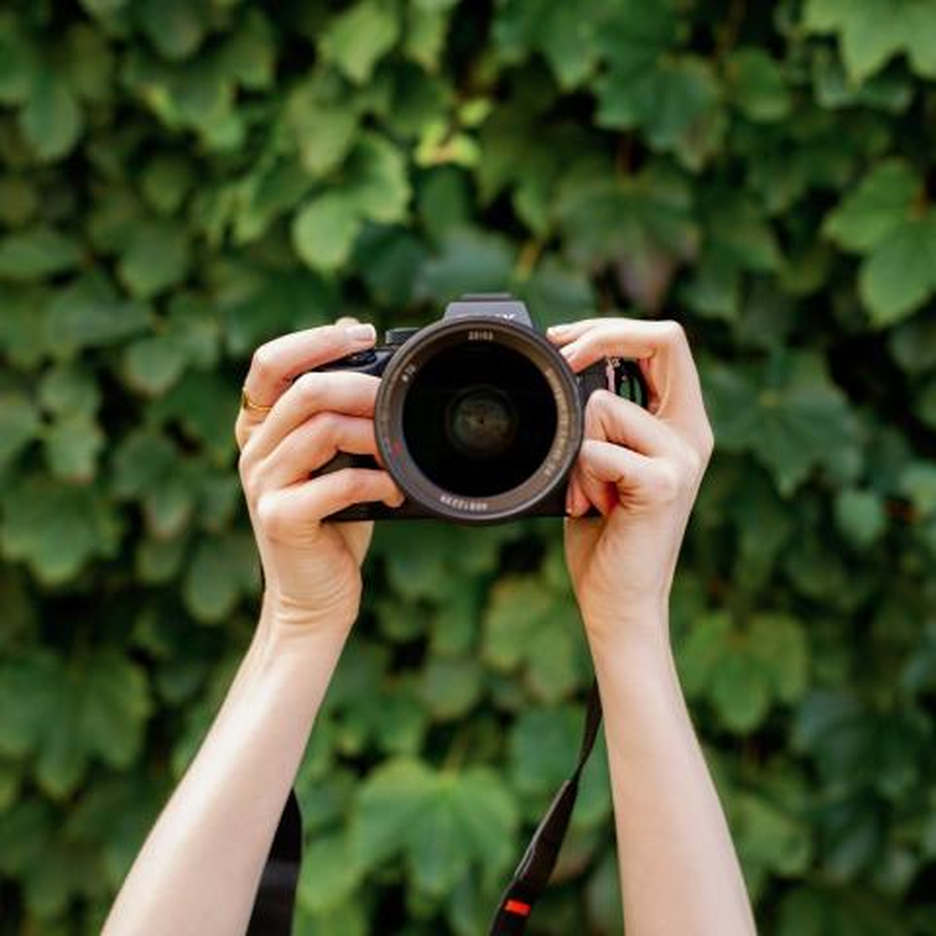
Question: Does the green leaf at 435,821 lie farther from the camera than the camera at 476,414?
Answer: yes

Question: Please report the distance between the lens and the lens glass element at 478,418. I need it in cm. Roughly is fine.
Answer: 81 cm

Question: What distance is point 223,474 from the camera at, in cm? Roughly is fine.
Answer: 121 cm

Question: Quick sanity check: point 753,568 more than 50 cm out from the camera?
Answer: yes

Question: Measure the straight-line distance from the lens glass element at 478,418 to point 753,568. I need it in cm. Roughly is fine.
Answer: 42 cm

